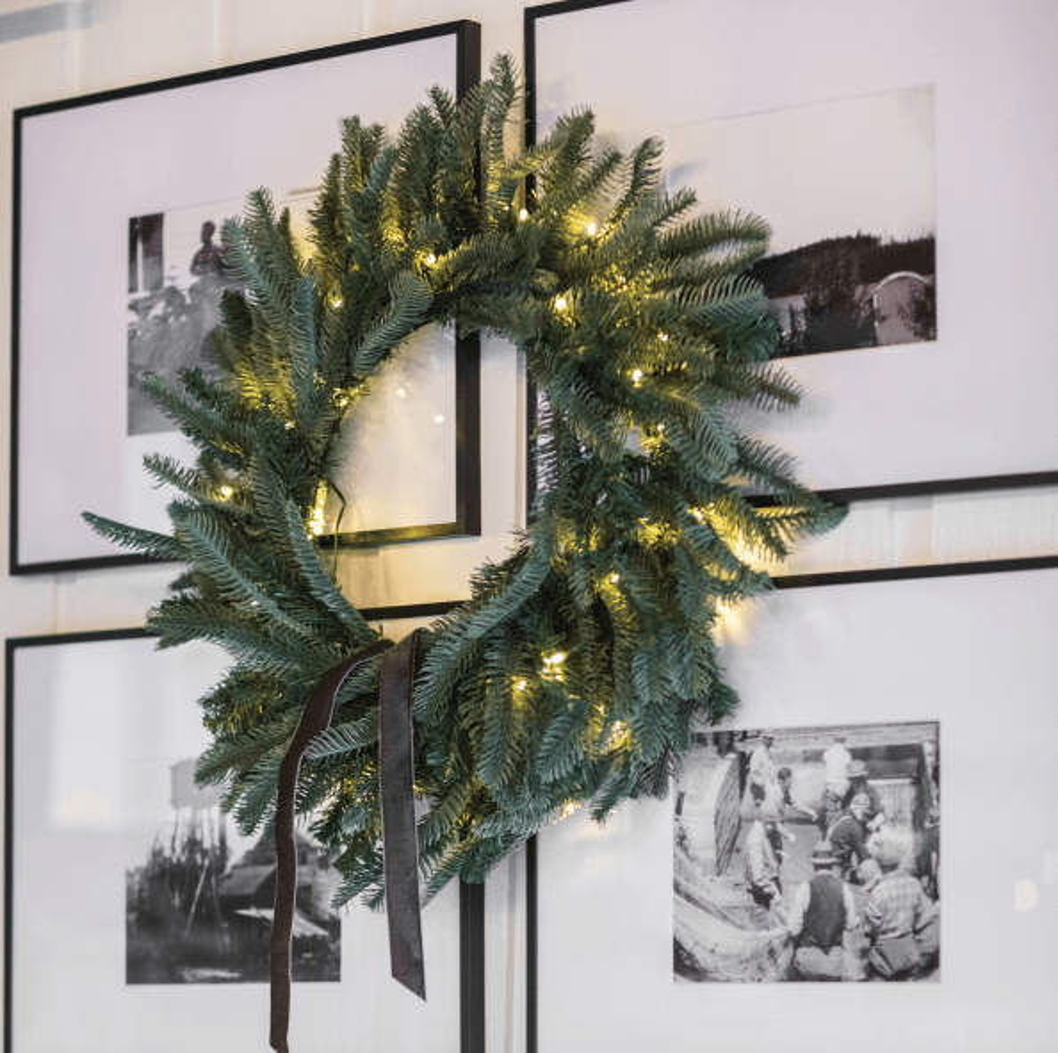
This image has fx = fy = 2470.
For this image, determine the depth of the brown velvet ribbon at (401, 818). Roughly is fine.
1.7 m.

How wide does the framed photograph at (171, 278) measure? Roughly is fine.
0.4 m.

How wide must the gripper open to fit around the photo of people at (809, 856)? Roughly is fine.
0.2 m.

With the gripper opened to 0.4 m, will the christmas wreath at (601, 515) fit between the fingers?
No.

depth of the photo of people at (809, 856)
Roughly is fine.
1.8 m.

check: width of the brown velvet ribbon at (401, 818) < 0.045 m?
Yes.

